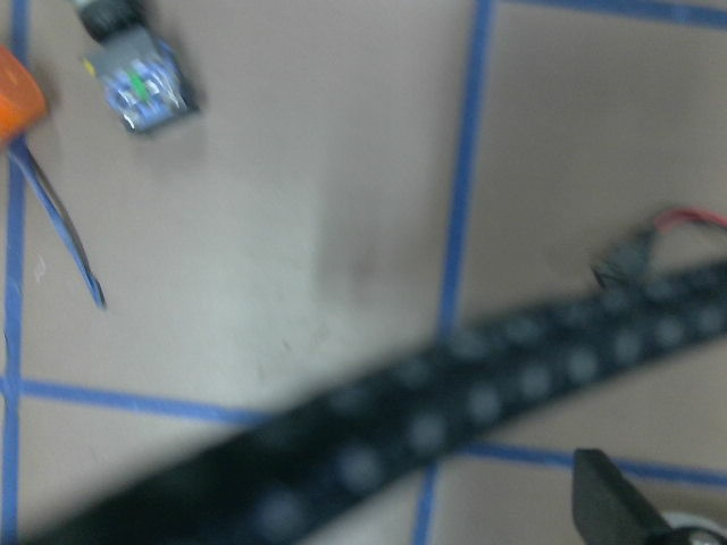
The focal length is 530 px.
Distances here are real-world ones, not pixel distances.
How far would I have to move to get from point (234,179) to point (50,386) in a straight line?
Around 0.163m.

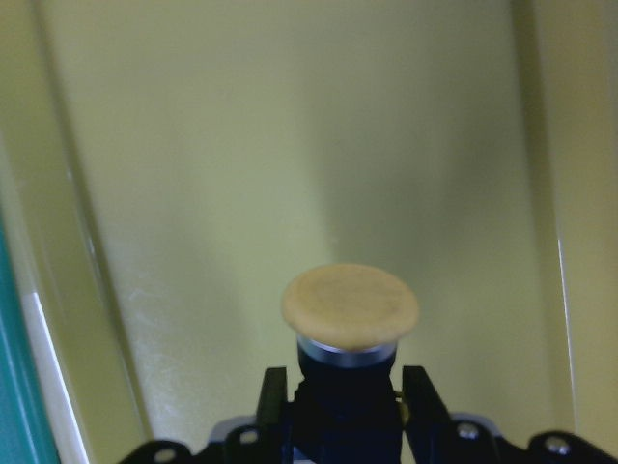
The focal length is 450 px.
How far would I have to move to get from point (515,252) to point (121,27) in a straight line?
Around 0.205m.

